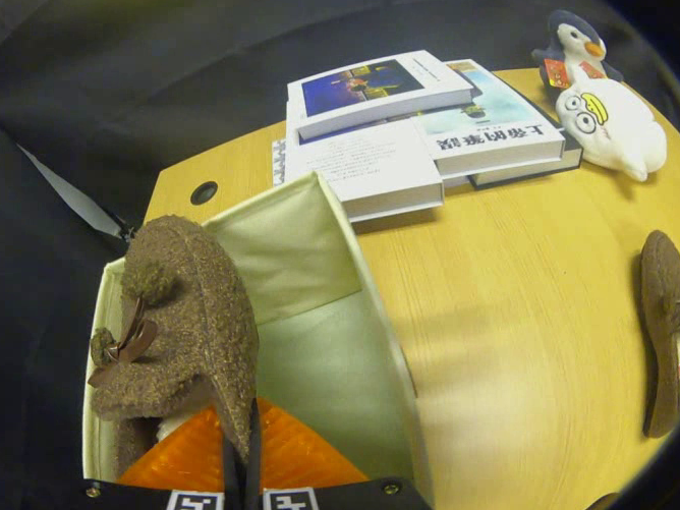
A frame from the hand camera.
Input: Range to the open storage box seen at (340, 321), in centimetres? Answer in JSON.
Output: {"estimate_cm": 31.6}
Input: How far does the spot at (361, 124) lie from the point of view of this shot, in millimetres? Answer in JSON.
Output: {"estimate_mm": 386}
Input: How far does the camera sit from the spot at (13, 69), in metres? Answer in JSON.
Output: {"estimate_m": 0.344}
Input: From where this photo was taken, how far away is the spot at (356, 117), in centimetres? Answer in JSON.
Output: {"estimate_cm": 37.8}
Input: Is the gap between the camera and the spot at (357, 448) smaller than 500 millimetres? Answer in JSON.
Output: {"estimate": true}
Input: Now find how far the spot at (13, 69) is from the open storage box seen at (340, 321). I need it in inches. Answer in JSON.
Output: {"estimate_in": 34.4}
